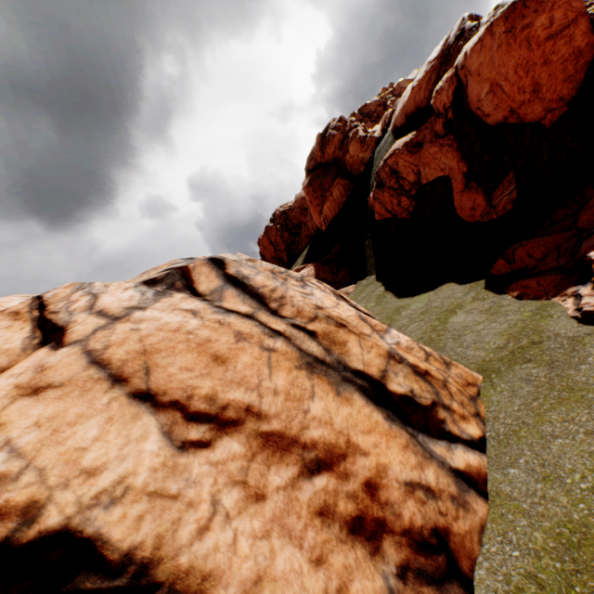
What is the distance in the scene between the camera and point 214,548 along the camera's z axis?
3117mm

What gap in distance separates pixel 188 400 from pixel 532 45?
17382mm

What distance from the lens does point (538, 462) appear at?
17.4 ft

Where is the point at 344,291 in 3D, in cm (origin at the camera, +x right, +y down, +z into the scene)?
(356, -38, 2212)

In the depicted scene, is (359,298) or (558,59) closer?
(558,59)

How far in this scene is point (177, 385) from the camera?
4.47 metres

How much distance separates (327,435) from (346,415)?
62 cm

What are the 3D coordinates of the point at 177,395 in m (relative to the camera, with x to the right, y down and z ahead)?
(-1.75, 1.45, 4.36)

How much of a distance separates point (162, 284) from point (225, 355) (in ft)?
7.94

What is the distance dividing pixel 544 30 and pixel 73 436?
18.9 metres

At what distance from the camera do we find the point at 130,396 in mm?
3996

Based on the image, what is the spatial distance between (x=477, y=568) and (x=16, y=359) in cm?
763

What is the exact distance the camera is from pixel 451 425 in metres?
6.18

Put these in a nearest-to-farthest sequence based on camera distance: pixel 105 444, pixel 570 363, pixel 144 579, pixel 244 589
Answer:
pixel 144 579 < pixel 244 589 < pixel 105 444 < pixel 570 363

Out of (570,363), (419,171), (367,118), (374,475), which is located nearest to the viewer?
(374,475)

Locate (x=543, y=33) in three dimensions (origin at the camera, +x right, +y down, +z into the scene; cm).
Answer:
(960, -1025, 1157)

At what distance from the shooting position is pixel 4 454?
9.90 ft

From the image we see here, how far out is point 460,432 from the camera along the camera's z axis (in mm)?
6152

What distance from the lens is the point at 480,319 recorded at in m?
10.1

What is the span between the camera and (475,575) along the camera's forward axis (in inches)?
169

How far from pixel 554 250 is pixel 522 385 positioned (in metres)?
6.04

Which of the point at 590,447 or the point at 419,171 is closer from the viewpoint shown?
the point at 590,447

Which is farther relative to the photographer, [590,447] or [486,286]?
[486,286]
